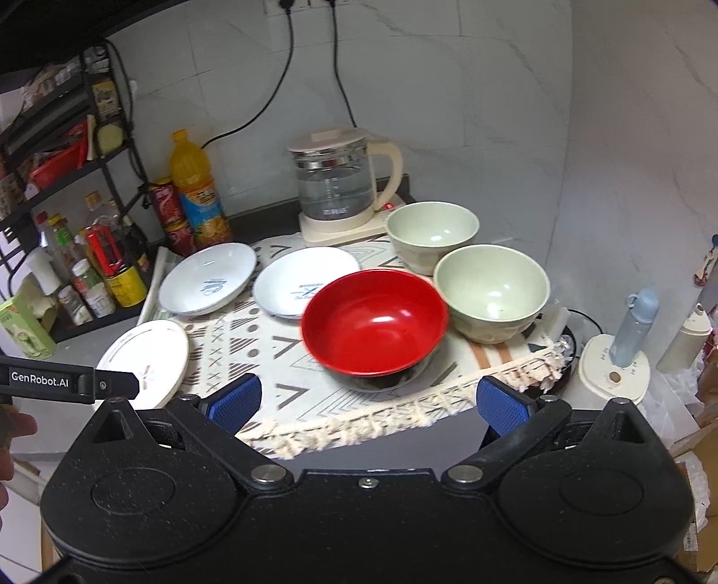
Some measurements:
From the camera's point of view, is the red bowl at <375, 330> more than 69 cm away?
No

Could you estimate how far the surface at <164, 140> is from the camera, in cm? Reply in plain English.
Looks like 54.7 cm.

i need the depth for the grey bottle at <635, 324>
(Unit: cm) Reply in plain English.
It's about 53.0 cm away.

